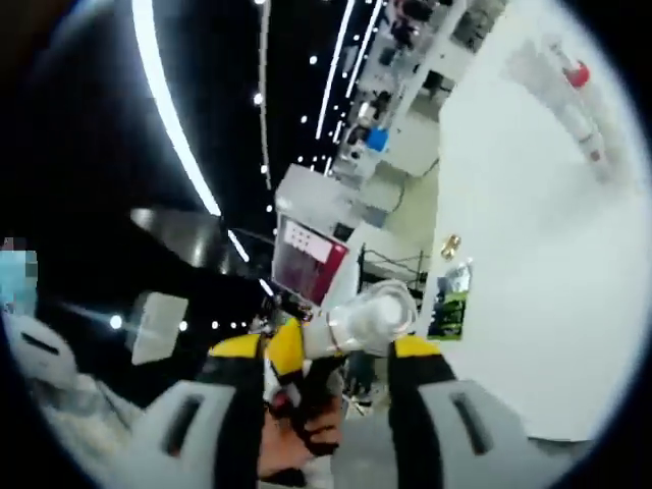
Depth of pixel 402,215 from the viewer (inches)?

127.3 inches.

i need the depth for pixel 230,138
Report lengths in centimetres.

Roughly 264.5 centimetres from the viewpoint.

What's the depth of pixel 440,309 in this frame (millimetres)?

That's 382 millimetres.

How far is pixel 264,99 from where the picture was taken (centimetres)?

The depth is 260.6 centimetres.

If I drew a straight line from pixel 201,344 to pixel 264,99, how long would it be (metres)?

Around 4.815 metres.

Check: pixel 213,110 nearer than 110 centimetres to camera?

No

